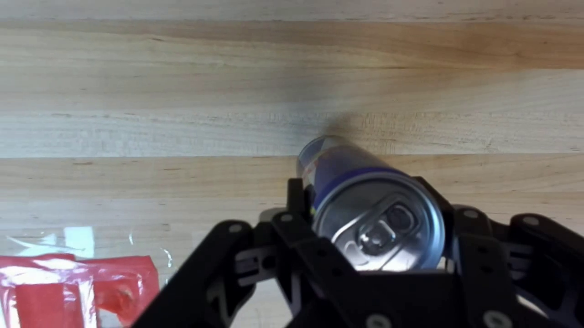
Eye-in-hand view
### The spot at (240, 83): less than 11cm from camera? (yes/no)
no

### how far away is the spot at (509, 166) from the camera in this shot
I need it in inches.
About 10.9in.

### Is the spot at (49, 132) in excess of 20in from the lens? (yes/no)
no

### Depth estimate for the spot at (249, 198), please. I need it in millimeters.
Approximately 272mm.

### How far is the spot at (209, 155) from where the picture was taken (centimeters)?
26.3cm from the camera.

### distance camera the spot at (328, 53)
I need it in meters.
Estimated at 0.252m.

